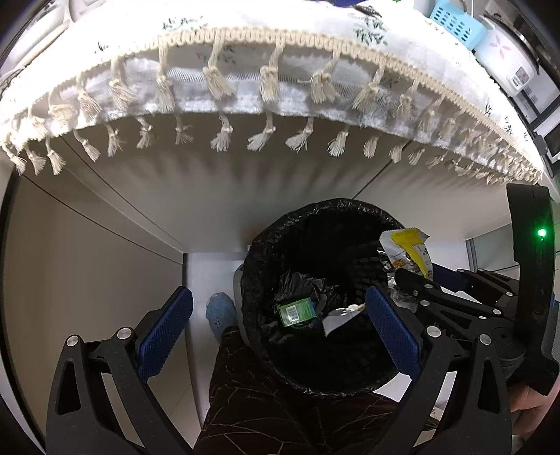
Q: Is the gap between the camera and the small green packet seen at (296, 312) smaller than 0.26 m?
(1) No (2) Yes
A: 1
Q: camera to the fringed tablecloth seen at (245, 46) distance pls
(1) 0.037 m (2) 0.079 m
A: 2
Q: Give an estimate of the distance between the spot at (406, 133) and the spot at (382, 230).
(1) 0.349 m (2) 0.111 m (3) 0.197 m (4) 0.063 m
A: 3
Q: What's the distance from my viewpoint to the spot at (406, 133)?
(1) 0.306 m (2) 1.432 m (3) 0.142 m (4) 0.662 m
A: 3
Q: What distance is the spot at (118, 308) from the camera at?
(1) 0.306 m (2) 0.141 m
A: 1
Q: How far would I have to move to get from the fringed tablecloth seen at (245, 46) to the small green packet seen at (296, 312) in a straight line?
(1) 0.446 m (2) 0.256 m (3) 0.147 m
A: 1
